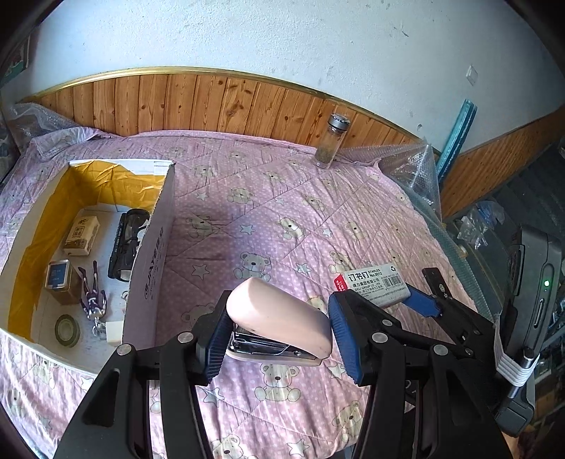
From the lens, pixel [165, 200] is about 27cm away.
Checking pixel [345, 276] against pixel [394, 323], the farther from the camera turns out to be pixel [345, 276].
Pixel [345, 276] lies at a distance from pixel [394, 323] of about 6cm.
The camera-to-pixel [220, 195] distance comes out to 45cm.
